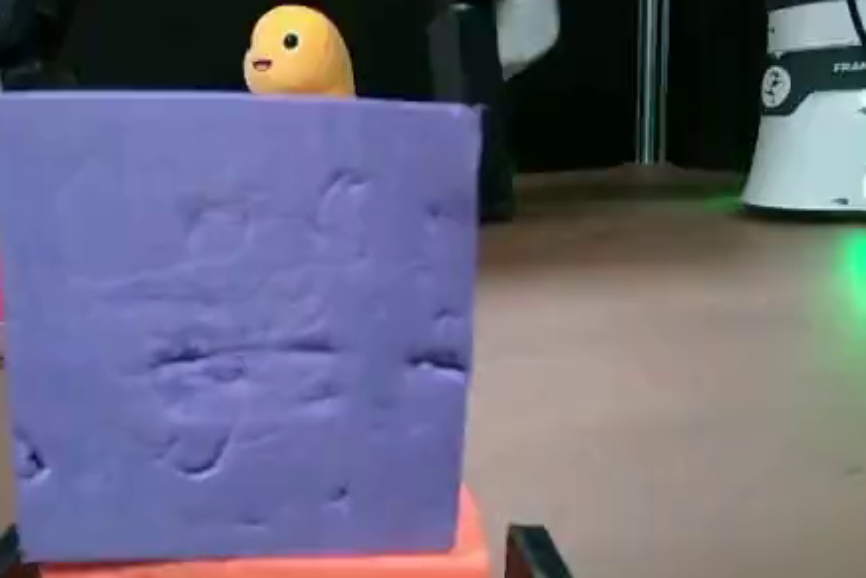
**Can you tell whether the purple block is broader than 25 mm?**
yes

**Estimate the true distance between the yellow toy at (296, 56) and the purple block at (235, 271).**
732 mm

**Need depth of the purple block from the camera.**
101 mm

